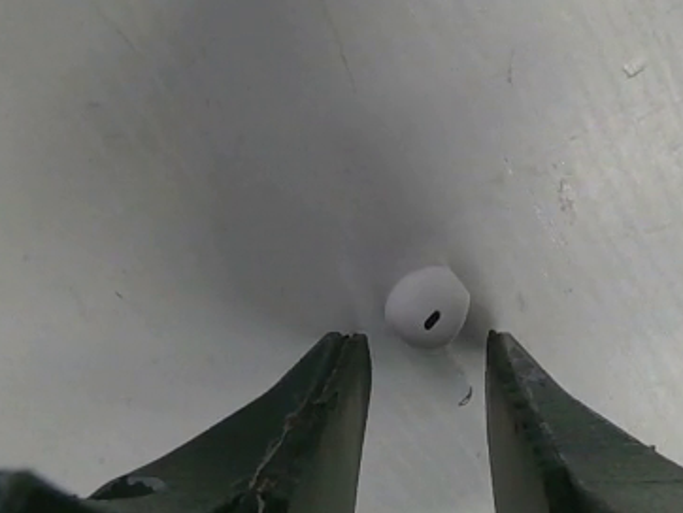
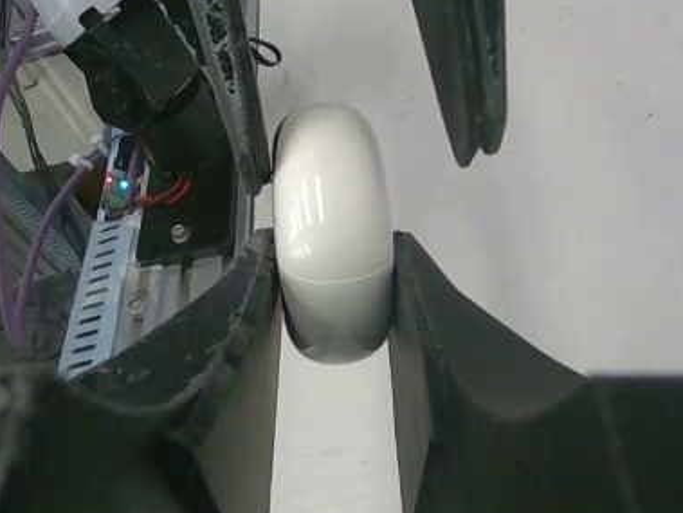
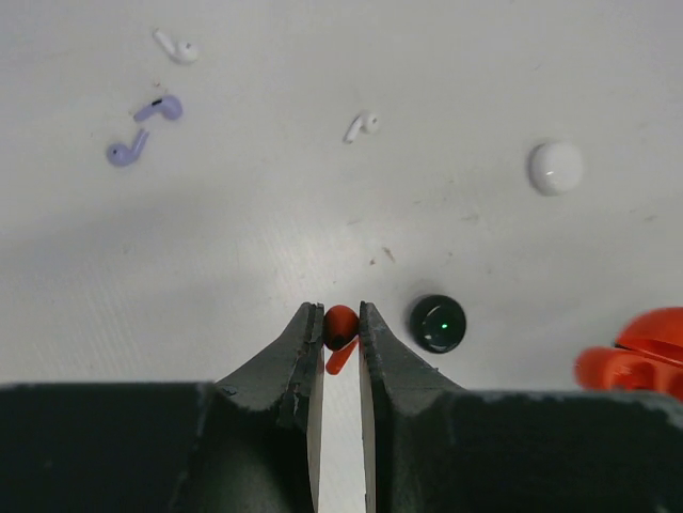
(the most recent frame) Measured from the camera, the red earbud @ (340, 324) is 13.3 cm away.
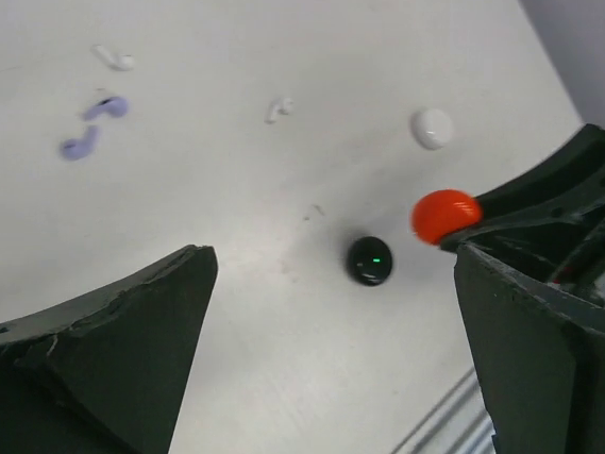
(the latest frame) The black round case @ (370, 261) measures 4.7 cm across.
